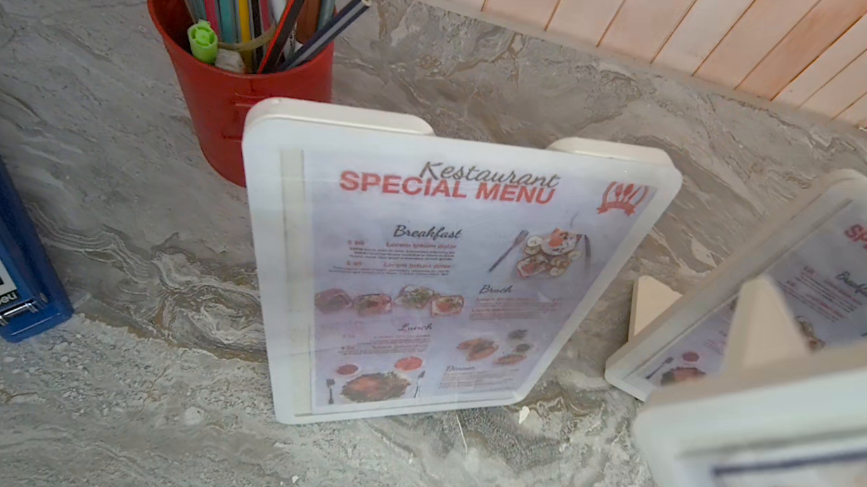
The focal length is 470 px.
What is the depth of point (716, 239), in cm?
48.6
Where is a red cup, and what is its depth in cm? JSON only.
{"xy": [221, 107], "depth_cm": 26.6}
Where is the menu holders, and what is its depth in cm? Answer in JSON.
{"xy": [446, 280], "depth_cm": 21.7}
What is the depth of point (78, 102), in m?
0.323
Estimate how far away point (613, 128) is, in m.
0.493
